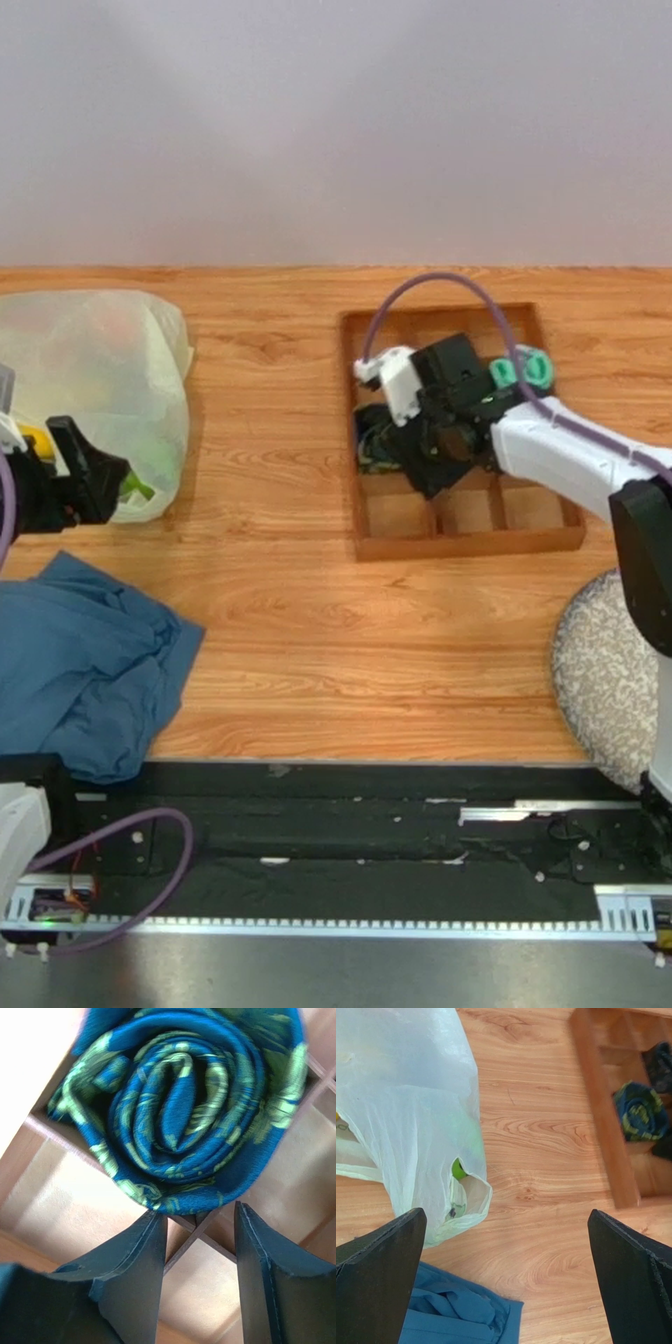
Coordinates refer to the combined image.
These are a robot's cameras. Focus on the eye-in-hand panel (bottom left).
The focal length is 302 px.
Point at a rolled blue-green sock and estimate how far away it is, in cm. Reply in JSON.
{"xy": [185, 1099], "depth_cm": 12.1}
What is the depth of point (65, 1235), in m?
0.183
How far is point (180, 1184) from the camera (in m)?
0.131
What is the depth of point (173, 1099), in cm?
12.1
